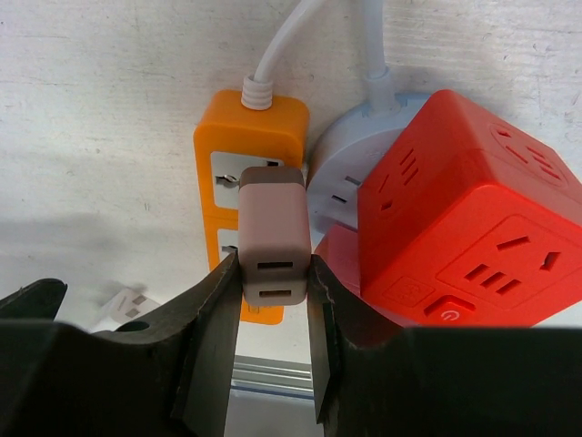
Of the surface at <354, 25> and the surface at <54, 103>, the one nearer the lens is the surface at <354, 25>.
The range from the camera to the surface at <90, 421> is 4.6 cm.
Checking the surface at <459, 46> against the surface at <71, 244>, the one with less depth is the surface at <459, 46>.
The Euclidean distance from the surface at <7, 133> to the surface at <54, 103> measures 4.5 cm.
Along the camera's viewing axis, the surface at <517, 281> is 10.8 cm out.
The surface at <7, 133> sits 20.6 cm from the camera.
Going straight from the surface at <459, 46> to the surface at <354, 25> covers 4.4 cm.
